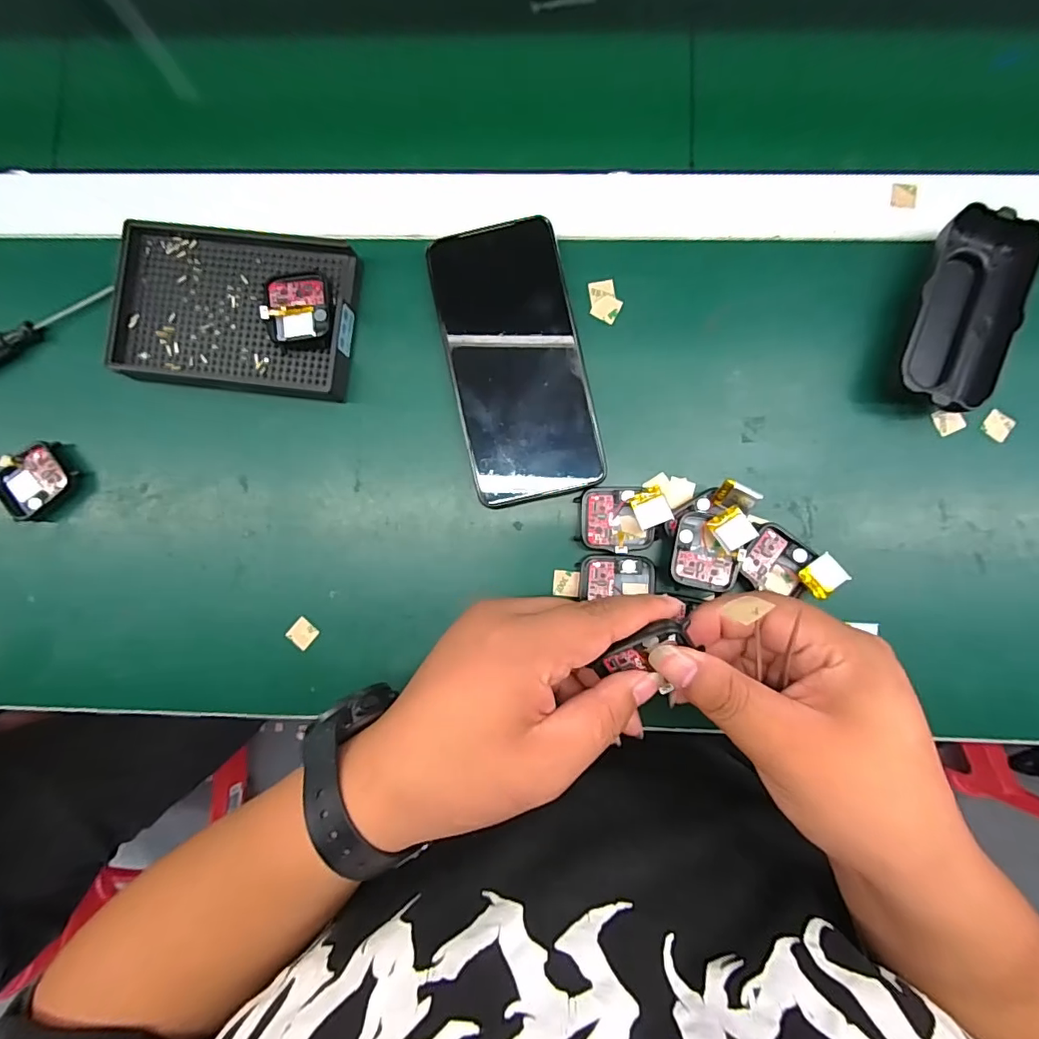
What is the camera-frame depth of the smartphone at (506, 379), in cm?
30.0
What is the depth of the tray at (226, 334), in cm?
30.6
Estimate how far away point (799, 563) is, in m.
0.286
